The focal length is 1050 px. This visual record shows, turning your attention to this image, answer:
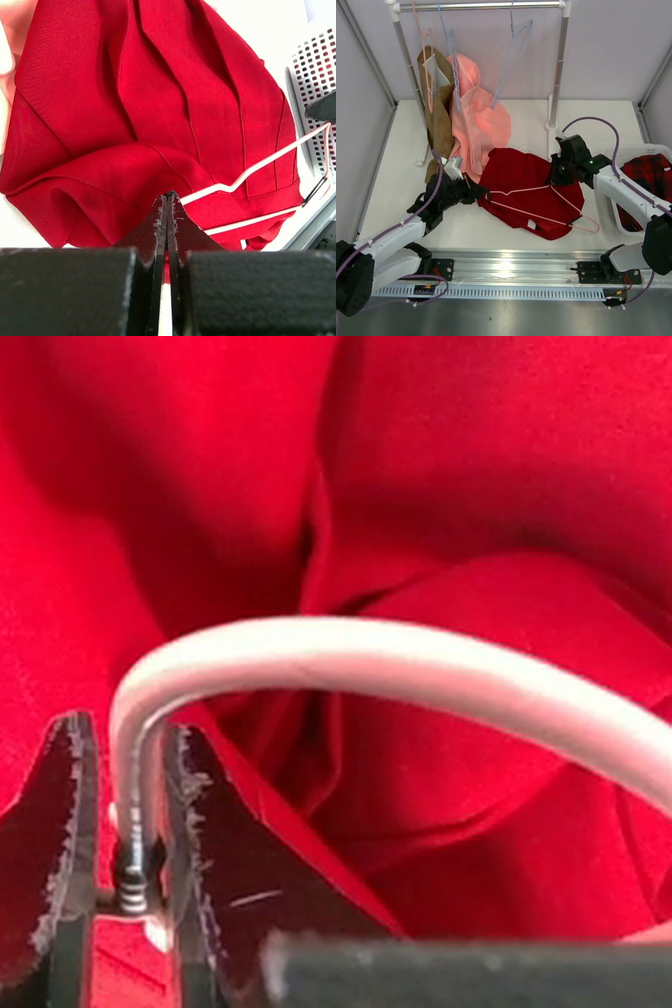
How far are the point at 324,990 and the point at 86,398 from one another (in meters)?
0.159

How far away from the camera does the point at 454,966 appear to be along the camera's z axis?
3.8 cm

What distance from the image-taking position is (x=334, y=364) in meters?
0.185

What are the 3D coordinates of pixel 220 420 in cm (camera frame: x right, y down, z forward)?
(-2.1, -4.4, 18.1)

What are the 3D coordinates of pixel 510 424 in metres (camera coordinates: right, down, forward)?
(0.029, -0.042, 0.187)

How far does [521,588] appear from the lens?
0.199 metres

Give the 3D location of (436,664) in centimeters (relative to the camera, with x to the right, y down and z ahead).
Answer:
(1.3, -0.1, 14.5)

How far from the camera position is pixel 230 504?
19.2 centimetres

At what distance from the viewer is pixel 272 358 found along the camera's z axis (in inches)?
6.96

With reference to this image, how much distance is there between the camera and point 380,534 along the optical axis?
19.9 cm

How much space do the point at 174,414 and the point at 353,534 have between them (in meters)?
0.041

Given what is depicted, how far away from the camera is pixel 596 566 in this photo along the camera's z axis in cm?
20.3

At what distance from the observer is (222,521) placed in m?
0.194

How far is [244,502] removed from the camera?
7.57 inches
